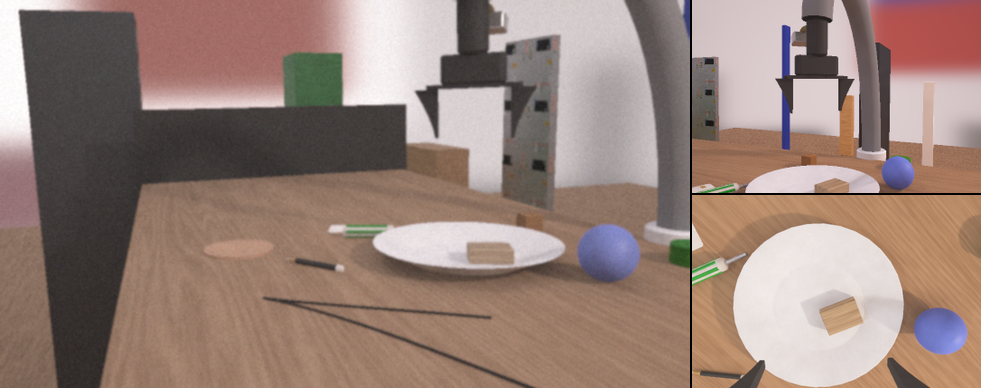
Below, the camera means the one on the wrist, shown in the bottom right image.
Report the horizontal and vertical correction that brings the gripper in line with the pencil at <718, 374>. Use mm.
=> left: 177, then down: 126
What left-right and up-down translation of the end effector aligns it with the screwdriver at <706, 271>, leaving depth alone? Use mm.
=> left: 169, then up: 49
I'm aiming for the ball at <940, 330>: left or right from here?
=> right
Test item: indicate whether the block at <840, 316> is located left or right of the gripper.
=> right
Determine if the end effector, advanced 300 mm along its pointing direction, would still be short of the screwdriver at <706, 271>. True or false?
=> False.
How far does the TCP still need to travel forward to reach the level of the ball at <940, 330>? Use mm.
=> 103
